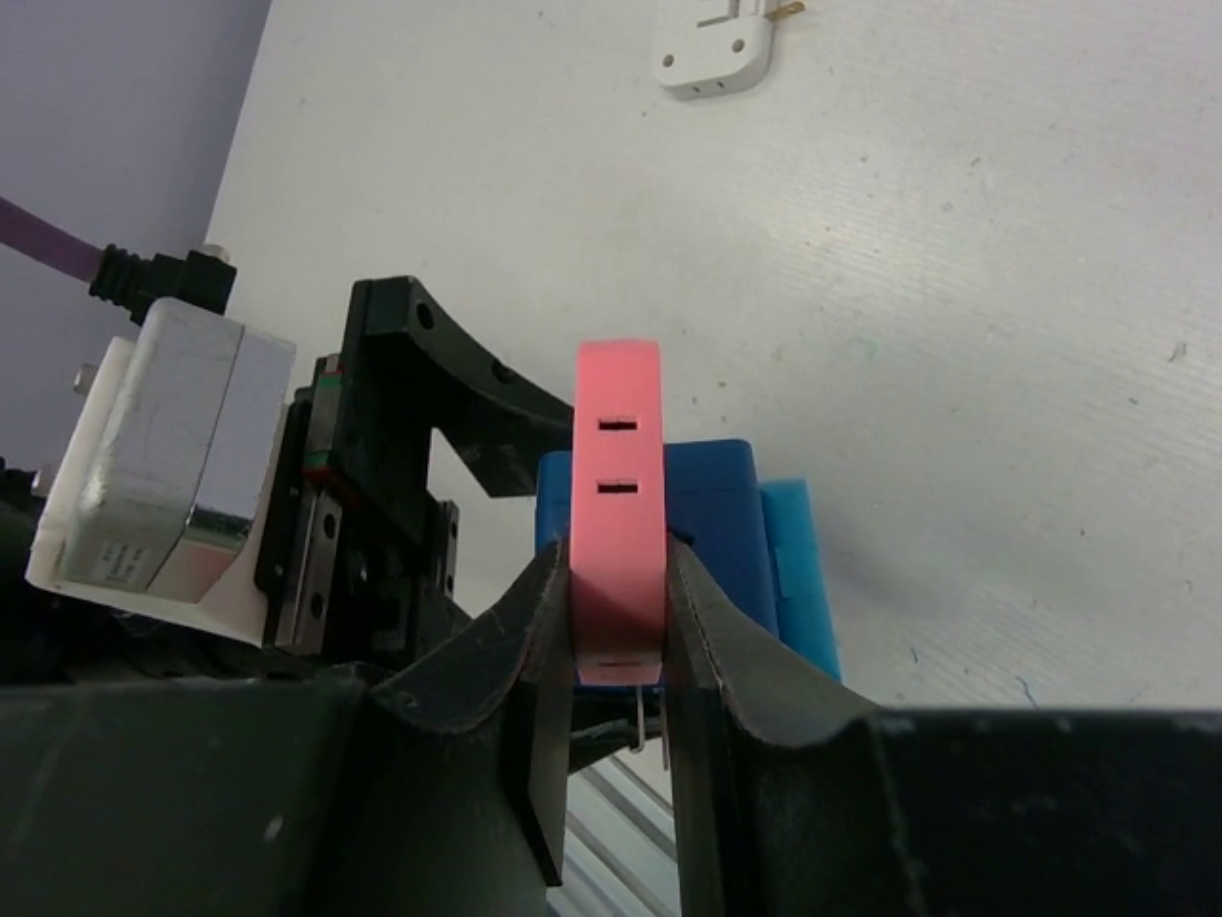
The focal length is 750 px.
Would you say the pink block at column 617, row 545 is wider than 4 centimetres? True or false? false
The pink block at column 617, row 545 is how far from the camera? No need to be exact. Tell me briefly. Roughly 13 centimetres from the viewpoint.
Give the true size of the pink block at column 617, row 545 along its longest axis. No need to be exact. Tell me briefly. close to 6 centimetres
